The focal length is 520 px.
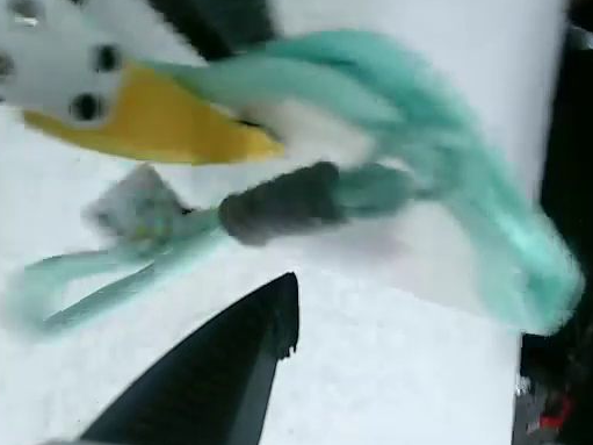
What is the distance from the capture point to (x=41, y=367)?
28.1 cm

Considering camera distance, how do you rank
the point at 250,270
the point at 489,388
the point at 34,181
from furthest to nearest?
the point at 489,388
the point at 250,270
the point at 34,181

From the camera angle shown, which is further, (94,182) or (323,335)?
(323,335)

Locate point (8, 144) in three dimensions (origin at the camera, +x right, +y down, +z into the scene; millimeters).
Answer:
(-140, -38, 269)

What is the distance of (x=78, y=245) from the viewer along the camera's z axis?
288mm

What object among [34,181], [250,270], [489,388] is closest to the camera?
[34,181]

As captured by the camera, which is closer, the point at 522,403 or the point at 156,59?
the point at 156,59

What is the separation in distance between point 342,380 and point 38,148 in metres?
0.255

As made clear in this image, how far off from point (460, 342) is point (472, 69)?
24.1 centimetres

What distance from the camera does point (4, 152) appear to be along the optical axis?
26.8 cm

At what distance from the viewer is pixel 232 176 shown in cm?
33.1

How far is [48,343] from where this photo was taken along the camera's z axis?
28.3cm

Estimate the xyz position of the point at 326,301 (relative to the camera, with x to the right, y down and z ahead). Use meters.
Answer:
(0.022, 0.058, 0.380)

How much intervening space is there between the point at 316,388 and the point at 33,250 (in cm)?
20.9

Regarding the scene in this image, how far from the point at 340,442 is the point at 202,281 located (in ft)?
0.564

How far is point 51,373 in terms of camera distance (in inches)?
11.18

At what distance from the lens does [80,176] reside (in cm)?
28.7

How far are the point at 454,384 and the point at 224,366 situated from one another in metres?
0.406

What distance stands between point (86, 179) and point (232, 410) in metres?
0.227

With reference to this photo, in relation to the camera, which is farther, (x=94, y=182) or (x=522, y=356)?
(x=522, y=356)

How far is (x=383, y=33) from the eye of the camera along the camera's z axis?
392mm

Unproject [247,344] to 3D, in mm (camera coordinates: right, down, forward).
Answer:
(-10, 26, 113)

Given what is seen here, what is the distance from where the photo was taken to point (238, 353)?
0.109m
